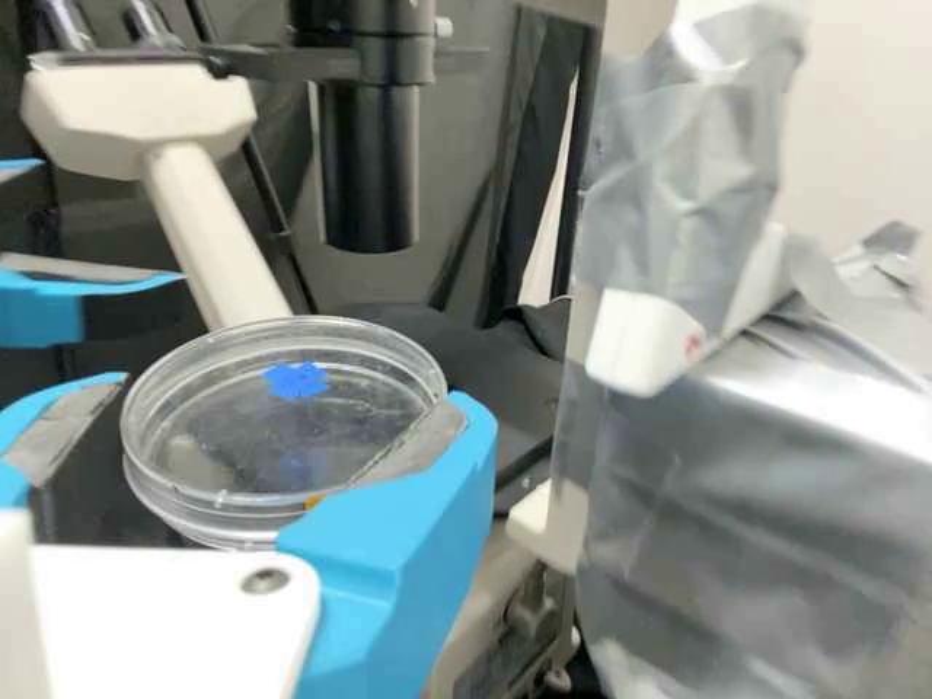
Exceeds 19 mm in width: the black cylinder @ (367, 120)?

yes

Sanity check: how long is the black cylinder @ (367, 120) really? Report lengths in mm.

70 mm

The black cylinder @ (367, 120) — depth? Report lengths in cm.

26.2 cm

